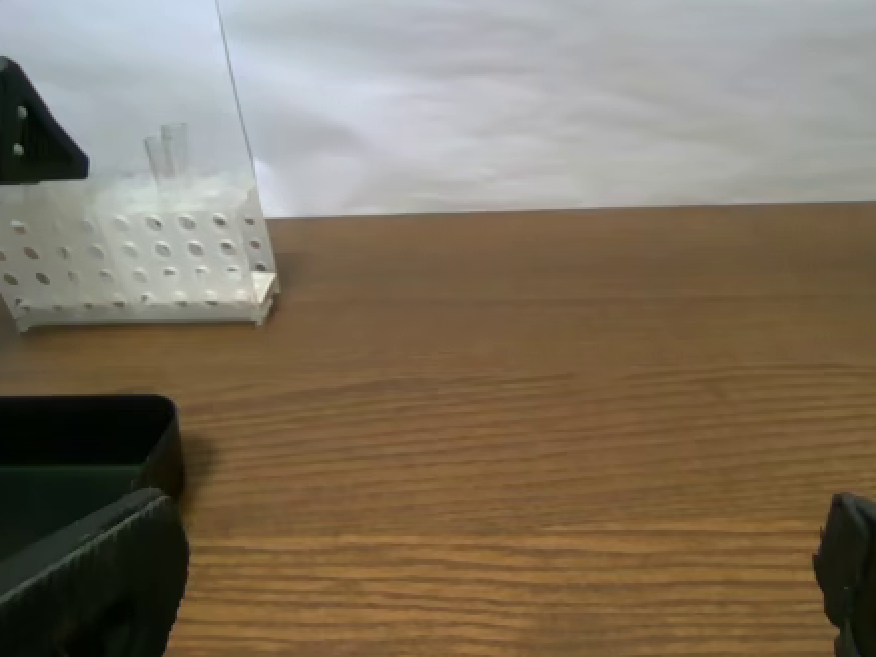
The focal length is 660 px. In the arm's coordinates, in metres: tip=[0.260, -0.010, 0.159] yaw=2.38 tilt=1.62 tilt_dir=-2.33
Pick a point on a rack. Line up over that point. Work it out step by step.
Rack: at (119, 262)
Spot straight below the gripper: below the image
Error right in the image ≈ -0.282 m
Error up in the image ≈ 0.312 m
Image right, in the arm's axes = (cos(yaw), sin(yaw)) = (cos(2.38), sin(2.38)) = (-0.724, 0.690)
Image up, in the arm's axes = (-sin(yaw), cos(yaw)) = (-0.690, -0.724)
Move = error right × image right + error up × image up = -0.282 × (-0.724, 0.690) + 0.312 × (-0.690, -0.724) = (-0.011, -0.420) m
Target = tip + move = (0.260, -0.010) + (-0.011, -0.420) = (0.249, -0.430) m
Distance to move = √((-0.011)² + (-0.420)²) = 0.420 m
Lined up to begin with (within 0.02 m)? 0.420 ≥ 0.02, so no
